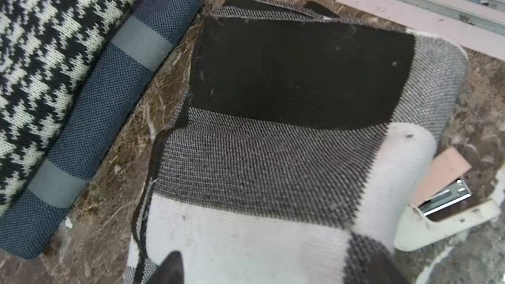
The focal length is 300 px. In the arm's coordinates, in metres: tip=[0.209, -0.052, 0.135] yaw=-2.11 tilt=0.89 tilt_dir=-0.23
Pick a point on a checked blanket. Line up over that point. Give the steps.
Checked blanket: at (333, 79)
Going straight down, the gripper lands at: (339, 244)
Gap right in the image ~ 0.018 m, after correcting for the viewing angle (in raw pixels, the point is left of the landing spot)
Gap up in the image ~ 0.076 m
Image right, in the arm's axes = (cos(yaw), sin(yaw)) = (cos(-2.11), sin(-2.11)) = (-0.513, -0.858)
Image up, in the arm's axes = (-sin(yaw), cos(yaw)) = (0.858, -0.513)
Move = gap right * image right + gap up * image up = 0.018 * (-0.513, -0.858) + 0.076 * (0.858, -0.513) = (0.056, -0.054) m
Goal = tip + move = (0.209, -0.052) + (0.056, -0.054) = (0.265, -0.106) m
Length of the move = sqrt(0.056**2 + (-0.054)**2) = 0.078 m
Already lined up (within 0.02 m)? 0.078 >= 0.02, so no
